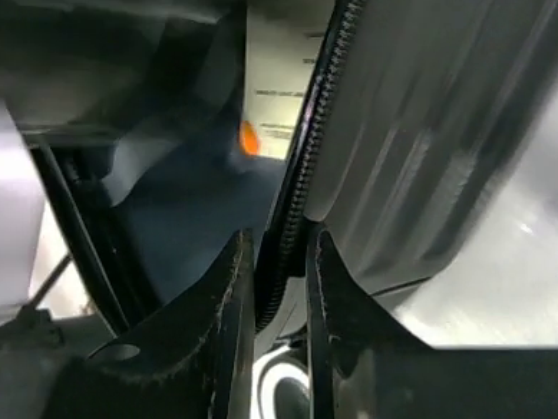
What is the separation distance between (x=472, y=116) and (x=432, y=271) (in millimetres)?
76

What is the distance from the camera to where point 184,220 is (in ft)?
0.850

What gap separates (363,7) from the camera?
0.352ft

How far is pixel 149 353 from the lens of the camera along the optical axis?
7.4 cm

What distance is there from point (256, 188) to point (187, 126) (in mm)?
52

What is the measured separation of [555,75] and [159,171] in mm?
178

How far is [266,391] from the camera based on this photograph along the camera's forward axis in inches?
12.36

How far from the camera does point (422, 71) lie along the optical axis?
5.28 inches

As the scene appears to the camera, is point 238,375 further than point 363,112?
No

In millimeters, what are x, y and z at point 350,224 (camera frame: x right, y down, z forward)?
(20, 4, 157)

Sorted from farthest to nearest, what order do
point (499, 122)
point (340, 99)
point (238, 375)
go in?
point (499, 122), point (340, 99), point (238, 375)

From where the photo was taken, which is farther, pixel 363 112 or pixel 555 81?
pixel 555 81

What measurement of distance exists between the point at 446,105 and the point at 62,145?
0.645 feet

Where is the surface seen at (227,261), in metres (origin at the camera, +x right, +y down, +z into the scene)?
(-0.011, 0.011, 0.119)

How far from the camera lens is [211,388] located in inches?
2.77

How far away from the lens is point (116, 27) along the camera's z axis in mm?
252

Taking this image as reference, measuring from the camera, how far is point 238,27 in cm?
27.1
